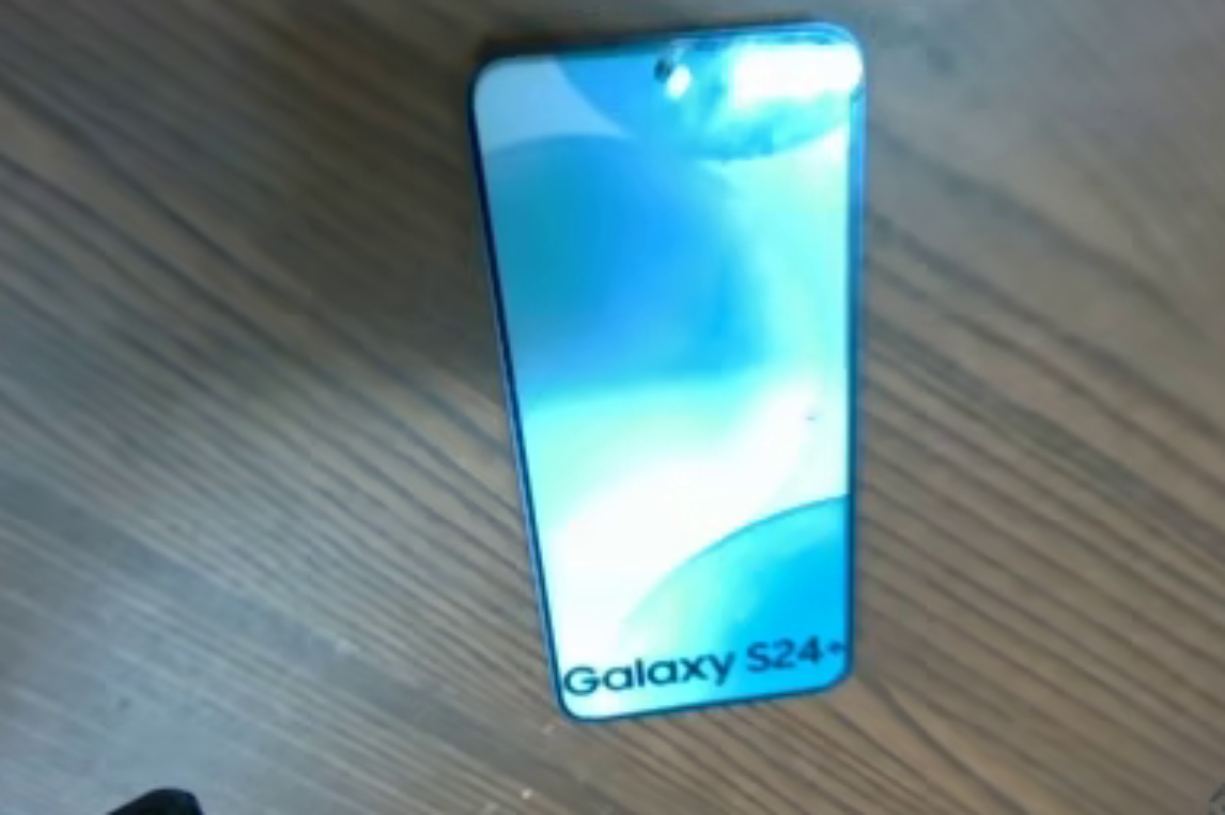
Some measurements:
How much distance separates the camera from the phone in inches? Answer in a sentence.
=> The phone sits about 7.9 inches away.
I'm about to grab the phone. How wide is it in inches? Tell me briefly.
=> Around 3.0 inches, I'd say.
